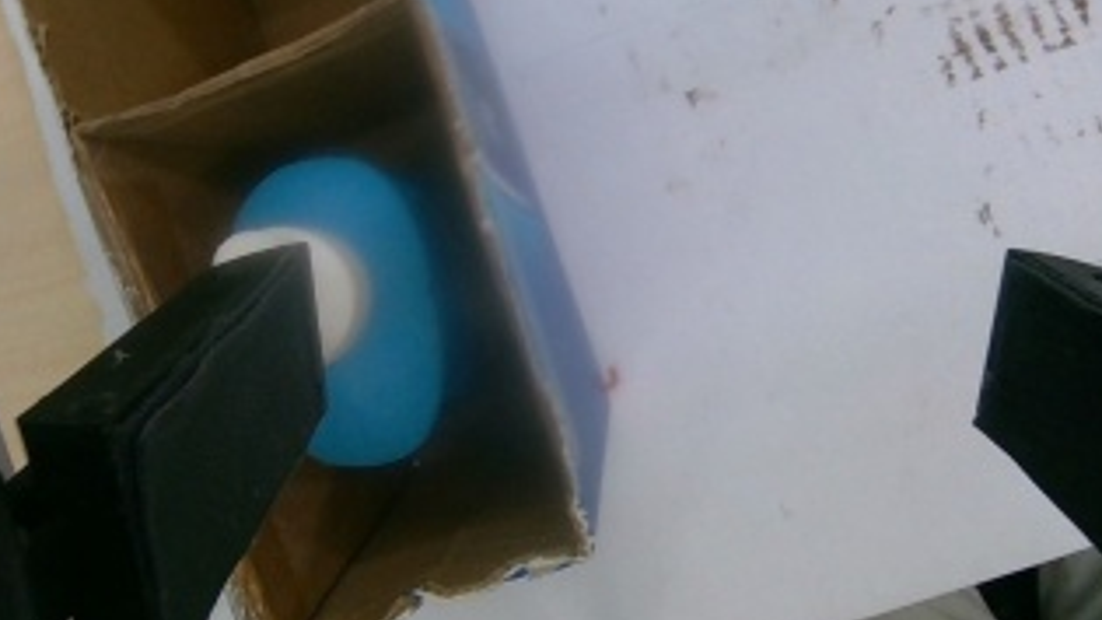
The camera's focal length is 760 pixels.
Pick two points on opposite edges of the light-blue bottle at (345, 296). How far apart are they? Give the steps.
Physical size ≈ 8.1 cm
Edges: (284, 166), (415, 445)
Size in pixels = √((415 − 284)² + (445 − 166)²) = 308 px
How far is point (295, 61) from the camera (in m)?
0.198
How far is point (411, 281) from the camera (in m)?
0.190
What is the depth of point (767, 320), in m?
0.352
